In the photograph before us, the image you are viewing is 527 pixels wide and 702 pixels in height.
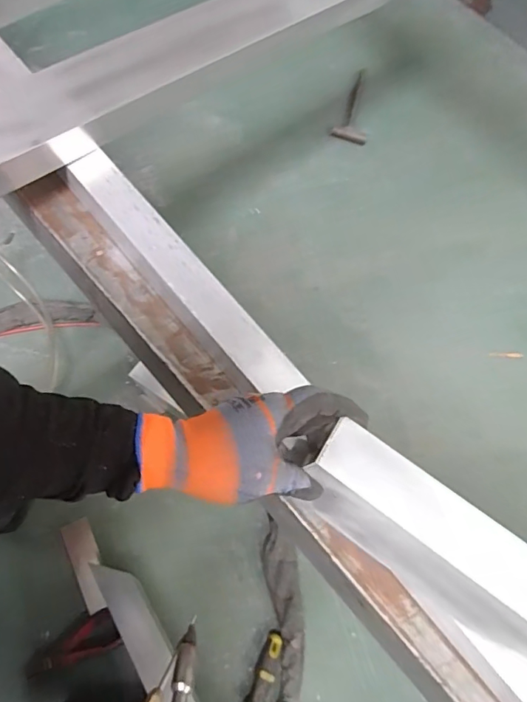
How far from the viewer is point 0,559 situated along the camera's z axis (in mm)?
742

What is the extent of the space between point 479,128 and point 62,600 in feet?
4.54

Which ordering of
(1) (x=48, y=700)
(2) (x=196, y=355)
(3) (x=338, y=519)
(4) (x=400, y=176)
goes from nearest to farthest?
(3) (x=338, y=519) → (2) (x=196, y=355) → (1) (x=48, y=700) → (4) (x=400, y=176)

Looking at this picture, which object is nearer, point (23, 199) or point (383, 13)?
point (23, 199)

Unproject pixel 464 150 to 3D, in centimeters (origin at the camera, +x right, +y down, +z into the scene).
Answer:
(45.6, -49.2, 123.6)

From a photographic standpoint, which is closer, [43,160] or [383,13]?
[43,160]

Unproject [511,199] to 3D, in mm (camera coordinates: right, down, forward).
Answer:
(535, -355, 1204)

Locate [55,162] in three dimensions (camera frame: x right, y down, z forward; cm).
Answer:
(-25.2, -22.8, 50.5)

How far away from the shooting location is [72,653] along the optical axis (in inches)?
28.67

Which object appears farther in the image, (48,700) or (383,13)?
(383,13)

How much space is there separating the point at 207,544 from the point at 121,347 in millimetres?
394

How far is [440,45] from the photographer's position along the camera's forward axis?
1294 millimetres

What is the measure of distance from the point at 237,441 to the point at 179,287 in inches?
8.52

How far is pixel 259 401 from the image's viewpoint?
0.38m

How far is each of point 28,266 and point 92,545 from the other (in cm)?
57.1

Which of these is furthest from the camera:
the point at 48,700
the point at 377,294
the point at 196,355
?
the point at 377,294

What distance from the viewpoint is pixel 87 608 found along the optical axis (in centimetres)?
75.8

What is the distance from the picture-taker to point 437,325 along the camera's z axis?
3.616ft

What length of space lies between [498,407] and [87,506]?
824 millimetres

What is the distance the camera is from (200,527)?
0.84 meters

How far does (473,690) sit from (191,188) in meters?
0.95

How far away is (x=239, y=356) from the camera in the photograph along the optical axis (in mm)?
517

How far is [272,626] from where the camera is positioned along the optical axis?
0.83 m
